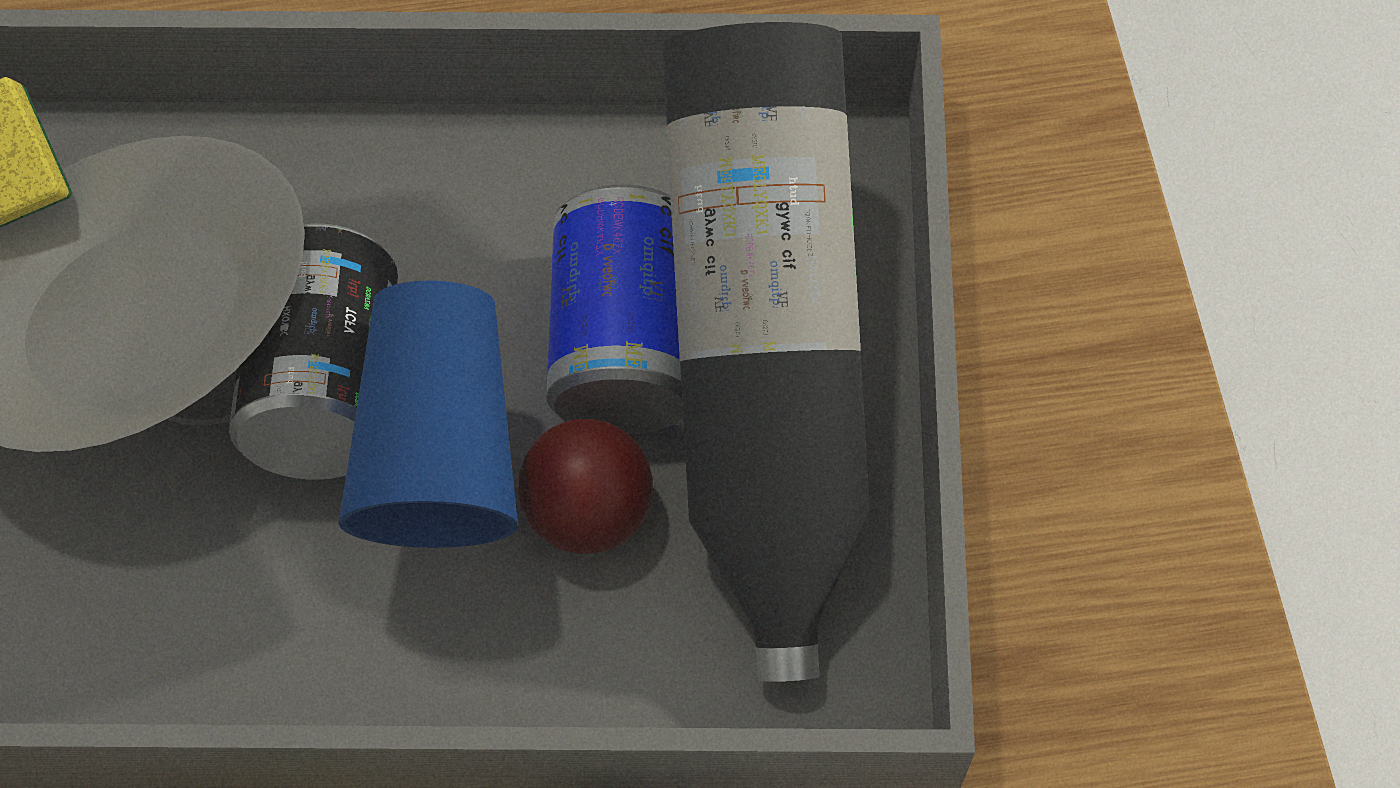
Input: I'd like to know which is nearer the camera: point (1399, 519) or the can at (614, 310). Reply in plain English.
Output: Of point (1399, 519) and the can at (614, 310), the camera is closer to the can at (614, 310).
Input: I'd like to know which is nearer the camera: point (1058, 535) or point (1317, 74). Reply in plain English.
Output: Of point (1058, 535) and point (1317, 74), the camera is closer to point (1058, 535).
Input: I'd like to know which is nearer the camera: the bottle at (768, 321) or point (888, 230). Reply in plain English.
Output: Of the bottle at (768, 321) and point (888, 230), the camera is closer to the bottle at (768, 321).
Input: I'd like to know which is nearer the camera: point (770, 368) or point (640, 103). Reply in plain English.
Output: Of point (770, 368) and point (640, 103), the camera is closer to point (770, 368).
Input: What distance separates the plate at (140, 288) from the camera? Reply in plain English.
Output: The photo places the plate at (140, 288) at a depth of 110.8 centimetres.
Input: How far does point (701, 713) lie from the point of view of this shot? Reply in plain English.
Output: From the viewpoint of this photo, point (701, 713) is 106.8 centimetres away.
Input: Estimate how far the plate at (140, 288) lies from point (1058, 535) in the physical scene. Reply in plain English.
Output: A string stretched from point (1058, 535) to the plate at (140, 288) would measure 48.1 centimetres.
